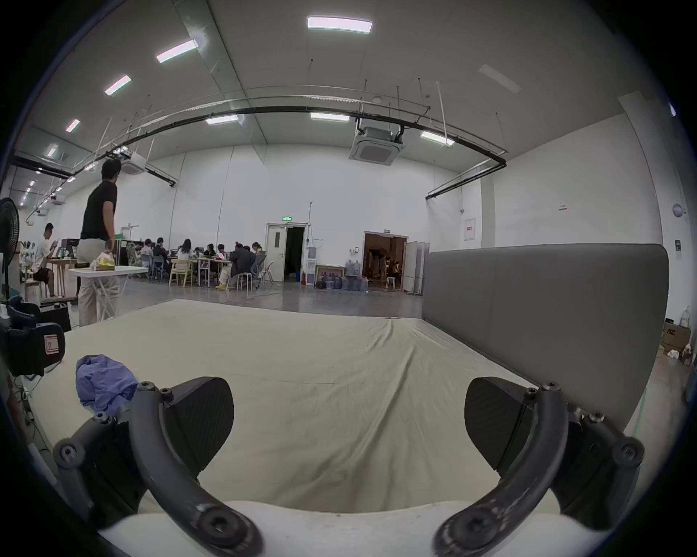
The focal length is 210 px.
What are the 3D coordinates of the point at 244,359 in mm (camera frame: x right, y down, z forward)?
(-383, 297, 661)

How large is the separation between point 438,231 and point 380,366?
26.895ft

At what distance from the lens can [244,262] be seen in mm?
4580

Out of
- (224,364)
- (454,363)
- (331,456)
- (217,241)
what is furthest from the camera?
(217,241)

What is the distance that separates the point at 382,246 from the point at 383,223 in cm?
95.6

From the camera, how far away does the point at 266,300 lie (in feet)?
14.005

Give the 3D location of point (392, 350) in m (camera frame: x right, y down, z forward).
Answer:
(0.199, 0.325, 0.883)

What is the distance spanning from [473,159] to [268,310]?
8.741 meters

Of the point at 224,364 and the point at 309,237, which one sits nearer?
the point at 224,364

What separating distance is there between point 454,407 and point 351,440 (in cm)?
30.9

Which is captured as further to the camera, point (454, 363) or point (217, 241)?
point (217, 241)

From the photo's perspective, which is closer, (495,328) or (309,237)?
(495,328)

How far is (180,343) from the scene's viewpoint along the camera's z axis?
0.654 m

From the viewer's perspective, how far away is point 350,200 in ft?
23.724

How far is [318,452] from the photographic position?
314 millimetres

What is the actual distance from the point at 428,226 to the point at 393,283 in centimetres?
269.7

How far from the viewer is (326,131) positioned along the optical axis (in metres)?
5.923

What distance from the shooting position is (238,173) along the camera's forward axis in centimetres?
652.9

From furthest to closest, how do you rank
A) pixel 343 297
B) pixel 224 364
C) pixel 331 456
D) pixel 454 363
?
1. pixel 343 297
2. pixel 454 363
3. pixel 224 364
4. pixel 331 456

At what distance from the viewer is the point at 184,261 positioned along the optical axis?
4.132 metres

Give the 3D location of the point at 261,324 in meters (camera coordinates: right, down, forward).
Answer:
(-0.494, 0.258, 1.086)

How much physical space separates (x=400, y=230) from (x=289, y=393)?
7.684m

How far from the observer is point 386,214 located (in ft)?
24.434
